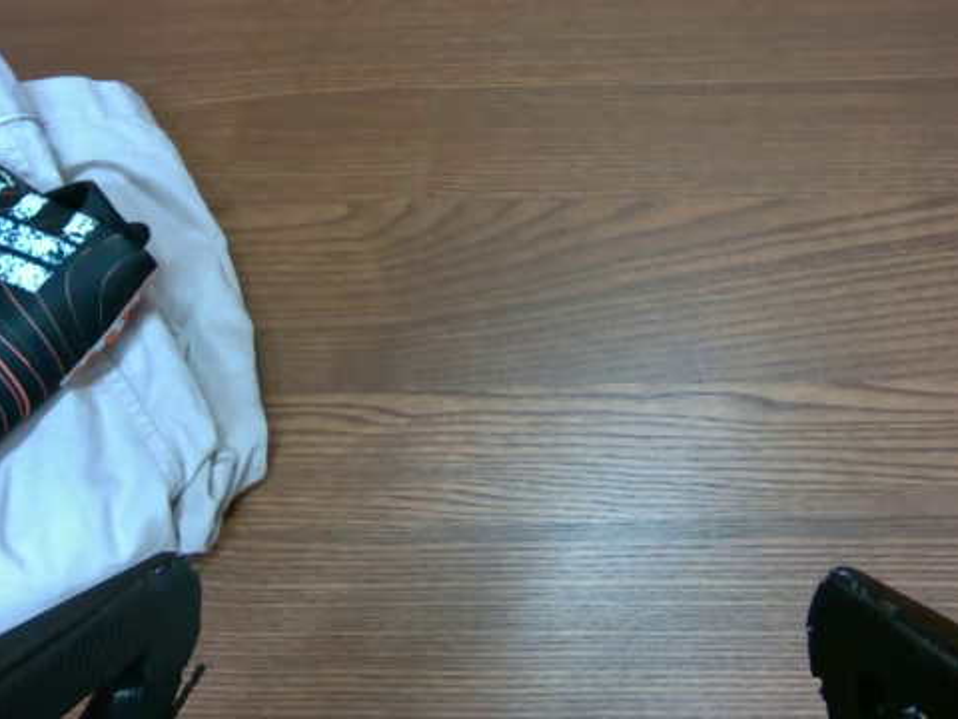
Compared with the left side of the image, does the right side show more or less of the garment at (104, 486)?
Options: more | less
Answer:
less
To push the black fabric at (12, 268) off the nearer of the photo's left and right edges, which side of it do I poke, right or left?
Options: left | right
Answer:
right
